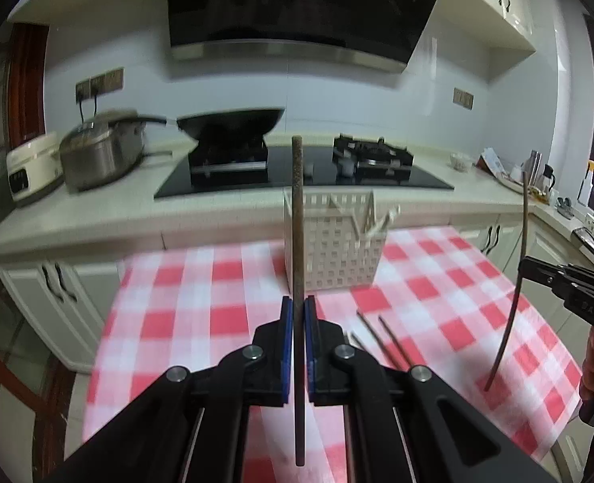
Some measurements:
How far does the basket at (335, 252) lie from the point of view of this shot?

Roughly 351 millimeters from the viewpoint.

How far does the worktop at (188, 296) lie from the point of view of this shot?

Roughly 371 millimeters from the viewpoint.

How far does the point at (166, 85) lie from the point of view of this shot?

Roughly 717 millimeters from the viewpoint.

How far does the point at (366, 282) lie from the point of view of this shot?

Roughly 399 millimeters from the viewpoint.

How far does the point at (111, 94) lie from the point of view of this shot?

Roughly 652 millimeters from the viewpoint.

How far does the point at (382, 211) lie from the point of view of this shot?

Roughly 509 millimeters from the viewpoint.

